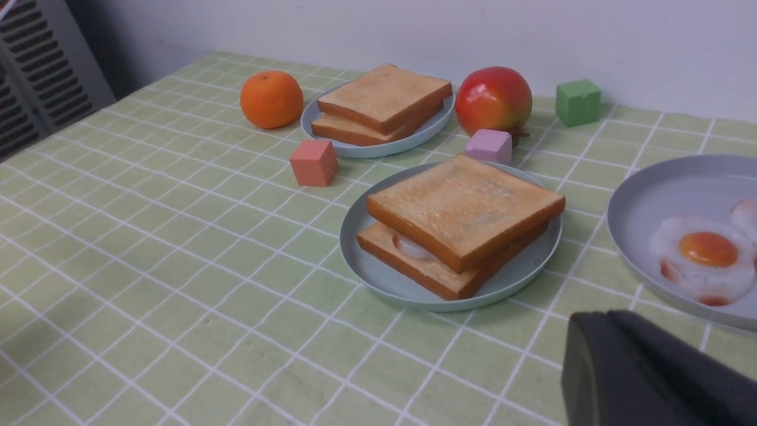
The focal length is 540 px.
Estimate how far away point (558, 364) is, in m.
0.355
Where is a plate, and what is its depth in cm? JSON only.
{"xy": [387, 283], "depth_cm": 43.7}
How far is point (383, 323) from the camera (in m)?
0.407
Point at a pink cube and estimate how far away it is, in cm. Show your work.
Position in the image: (489, 144)
Endpoints: (468, 142), (511, 149)
Apparent span = sqrt((511 - 468)**2 + (149 - 142)**2) = 44 px
Real span ~ 4.2 cm
Distance = focal length * real span / apparent span = 540 * 4.2 / 44 = 51.5 cm
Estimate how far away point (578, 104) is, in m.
0.565
